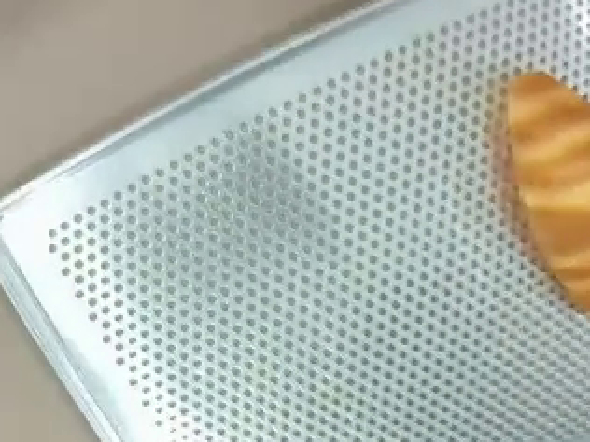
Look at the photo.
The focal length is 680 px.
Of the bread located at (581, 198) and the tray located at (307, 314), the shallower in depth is the bread.
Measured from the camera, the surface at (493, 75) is 0.341 meters away.
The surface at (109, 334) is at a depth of 0.346 meters.
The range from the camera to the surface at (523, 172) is 0.322 meters.
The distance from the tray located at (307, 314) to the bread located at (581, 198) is 0.152 meters.
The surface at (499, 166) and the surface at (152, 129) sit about 0.181 meters from each other.
